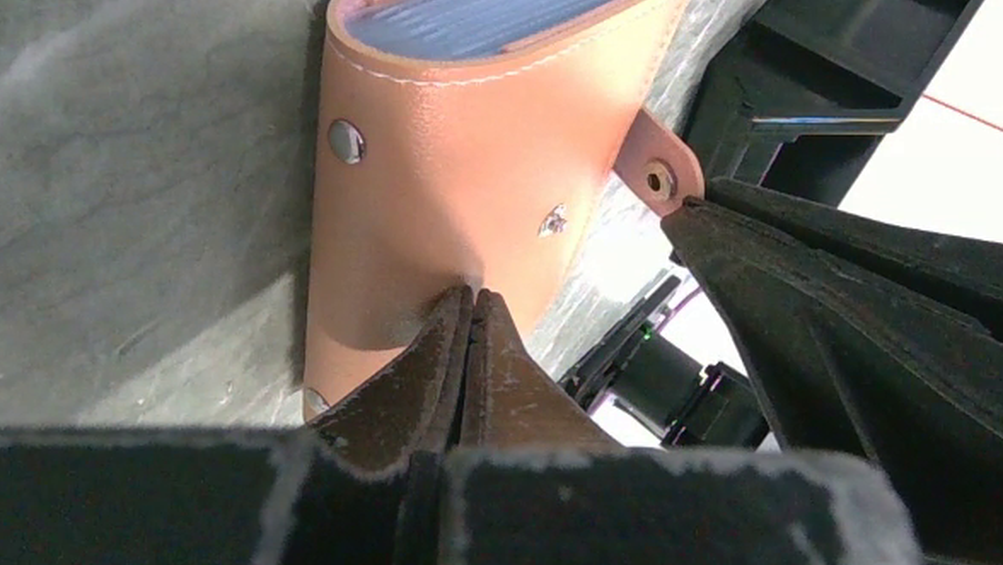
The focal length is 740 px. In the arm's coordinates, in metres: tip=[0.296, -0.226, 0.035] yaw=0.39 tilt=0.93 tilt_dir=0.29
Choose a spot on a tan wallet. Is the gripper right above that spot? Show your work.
Tan wallet: pixel (469, 144)
Where the gripper would land: (375, 231)
Offset right in the picture ≈ 0.002 m
Offset up in the picture ≈ 0.045 m
Picture right, in the arm's axes = (cos(yaw), sin(yaw)) = (cos(0.39), sin(0.39)) = (0.925, 0.380)
Picture up, in the arm's axes = (-sin(yaw), cos(yaw)) = (-0.380, 0.925)
Move = offset right × picture right + offset up × picture up = 0.002 × (0.925, 0.380) + 0.045 × (-0.380, 0.925) = (-0.015, 0.042) m
New position = tip + move = (0.296, -0.226) + (-0.015, 0.042) = (0.281, -0.184) m
Distance to move = √((-0.015)² + 0.042²) = 0.045 m
Lined up (within 0.02 m)? 0.045 ≥ 0.02, so no
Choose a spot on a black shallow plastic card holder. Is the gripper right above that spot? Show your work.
Black shallow plastic card holder: pixel (823, 70)
Where the gripper would land: (375, 231)
Offset right in the picture ≈ 0.208 m
Offset up in the picture ≈ -0.086 m, ignoring height (the point only appears above the landing spot because of the viewpoint)
Picture right, in the arm's axes = (cos(yaw), sin(yaw)) = (cos(0.39), sin(0.39)) = (0.925, 0.380)
Picture up, in the arm's axes = (-sin(yaw), cos(yaw)) = (-0.380, 0.925)
Move = offset right × picture right + offset up × picture up = 0.208 × (0.925, 0.380) + (-0.086) × (-0.380, 0.925) = (0.225, -0.001) m
New position = tip + move = (0.296, -0.226) + (0.225, -0.001) = (0.521, -0.227) m
Distance to move = √(0.225² + (-0.001)²) = 0.225 m
Lined up (within 0.02 m)? 0.225 ≥ 0.02, so no
